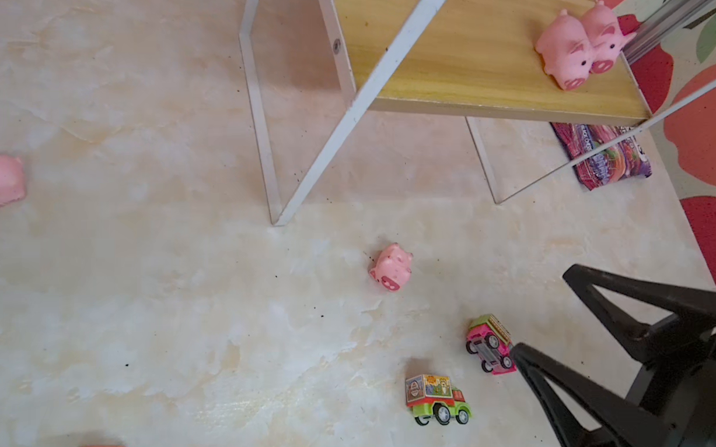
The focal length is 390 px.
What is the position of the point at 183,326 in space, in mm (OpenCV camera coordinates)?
(-135, 74, 282)

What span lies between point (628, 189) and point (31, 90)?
2.469 ft

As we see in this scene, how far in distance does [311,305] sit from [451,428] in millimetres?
167

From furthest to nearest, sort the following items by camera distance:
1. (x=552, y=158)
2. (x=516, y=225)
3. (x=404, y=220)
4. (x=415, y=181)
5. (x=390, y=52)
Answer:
(x=552, y=158)
(x=516, y=225)
(x=415, y=181)
(x=404, y=220)
(x=390, y=52)

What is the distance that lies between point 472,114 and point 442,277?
18.2 centimetres

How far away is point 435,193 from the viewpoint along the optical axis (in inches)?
18.11

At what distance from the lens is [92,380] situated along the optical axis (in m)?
0.24

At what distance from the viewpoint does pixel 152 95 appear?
1.133ft

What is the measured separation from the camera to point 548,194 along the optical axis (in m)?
0.56

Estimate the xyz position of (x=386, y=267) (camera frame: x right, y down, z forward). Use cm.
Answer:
(2.3, 3.8, 35.9)

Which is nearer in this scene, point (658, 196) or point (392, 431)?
point (392, 431)

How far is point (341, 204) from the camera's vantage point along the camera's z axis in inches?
15.56

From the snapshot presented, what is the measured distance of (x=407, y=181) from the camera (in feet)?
1.47

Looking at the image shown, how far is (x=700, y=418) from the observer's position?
0.673 ft

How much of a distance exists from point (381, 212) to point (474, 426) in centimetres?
21.3

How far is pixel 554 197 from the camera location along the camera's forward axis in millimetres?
557

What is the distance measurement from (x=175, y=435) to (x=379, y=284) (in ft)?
0.70

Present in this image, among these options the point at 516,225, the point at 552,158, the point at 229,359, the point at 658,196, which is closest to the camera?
the point at 229,359

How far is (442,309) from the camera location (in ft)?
1.32

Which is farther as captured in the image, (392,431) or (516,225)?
(516,225)

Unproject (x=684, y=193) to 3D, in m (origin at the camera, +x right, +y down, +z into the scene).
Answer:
(0.553, -0.042, 0.754)

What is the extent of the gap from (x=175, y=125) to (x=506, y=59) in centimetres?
27.3
